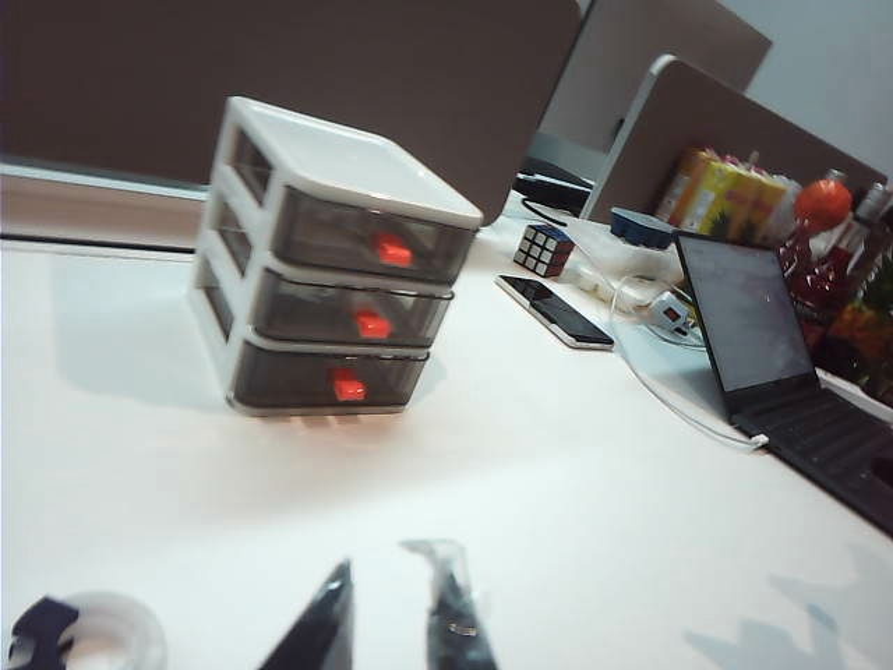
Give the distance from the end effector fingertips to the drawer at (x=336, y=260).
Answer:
30.7 cm.
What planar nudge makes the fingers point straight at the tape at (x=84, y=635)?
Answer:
13.8 cm left, 14.3 cm down.
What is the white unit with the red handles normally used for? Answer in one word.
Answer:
Storage
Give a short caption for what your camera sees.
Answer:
Small drawer unit on a cluttered white desk
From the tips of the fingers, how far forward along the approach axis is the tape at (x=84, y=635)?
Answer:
9.4 cm.
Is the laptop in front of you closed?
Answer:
No, it's open.
